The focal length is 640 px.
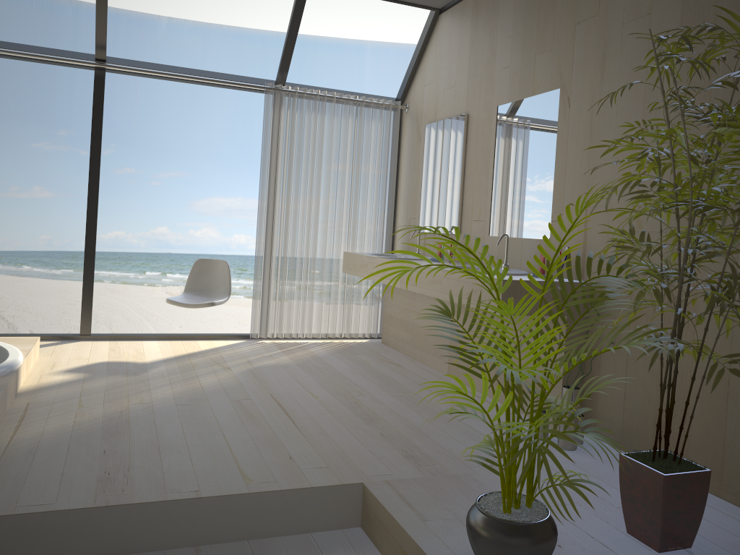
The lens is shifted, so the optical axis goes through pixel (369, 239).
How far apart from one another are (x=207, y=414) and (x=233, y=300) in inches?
485

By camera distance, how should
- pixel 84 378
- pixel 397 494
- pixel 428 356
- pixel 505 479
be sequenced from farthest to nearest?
pixel 428 356, pixel 84 378, pixel 397 494, pixel 505 479

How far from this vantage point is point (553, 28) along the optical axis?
3.72 meters

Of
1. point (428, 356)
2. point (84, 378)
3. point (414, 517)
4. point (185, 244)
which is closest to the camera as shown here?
point (414, 517)

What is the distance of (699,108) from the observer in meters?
2.13

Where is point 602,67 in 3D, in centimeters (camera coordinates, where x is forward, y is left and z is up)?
(332, -120, 89)

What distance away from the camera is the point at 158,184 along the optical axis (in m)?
14.7

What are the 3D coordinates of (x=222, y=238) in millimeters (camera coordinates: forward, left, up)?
(15166, 3487, 7)

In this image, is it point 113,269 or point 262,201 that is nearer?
point 262,201

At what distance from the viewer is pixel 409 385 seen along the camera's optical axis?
4.07 m

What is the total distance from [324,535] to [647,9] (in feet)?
8.97

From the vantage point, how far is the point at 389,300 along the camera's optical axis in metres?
5.42

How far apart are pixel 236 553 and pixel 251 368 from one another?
6.81ft

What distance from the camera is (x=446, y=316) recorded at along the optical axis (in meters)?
2.05

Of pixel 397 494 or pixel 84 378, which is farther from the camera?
pixel 84 378

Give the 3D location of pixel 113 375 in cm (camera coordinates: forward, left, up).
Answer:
(385, 155, -82)

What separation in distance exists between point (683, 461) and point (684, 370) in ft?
2.26

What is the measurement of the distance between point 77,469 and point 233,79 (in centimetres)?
348

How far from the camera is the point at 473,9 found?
4602 millimetres

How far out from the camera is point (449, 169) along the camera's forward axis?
478cm

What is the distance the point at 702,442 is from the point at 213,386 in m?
2.55

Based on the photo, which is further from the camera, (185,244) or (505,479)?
(185,244)

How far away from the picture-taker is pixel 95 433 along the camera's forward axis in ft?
9.30
